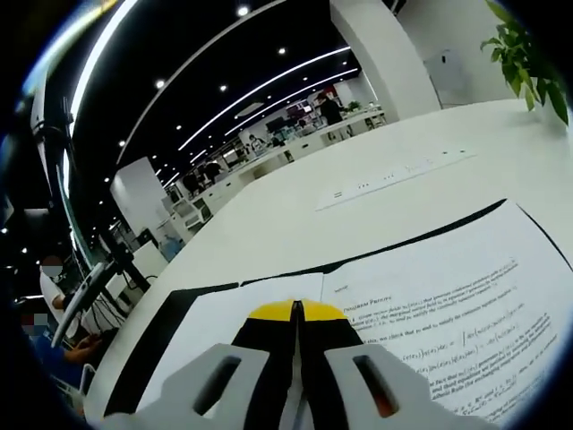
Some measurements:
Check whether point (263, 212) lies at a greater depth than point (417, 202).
Yes.
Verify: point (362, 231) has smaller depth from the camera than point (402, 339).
No.
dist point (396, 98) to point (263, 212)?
95.6 in.
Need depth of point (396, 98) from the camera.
69.1 in.
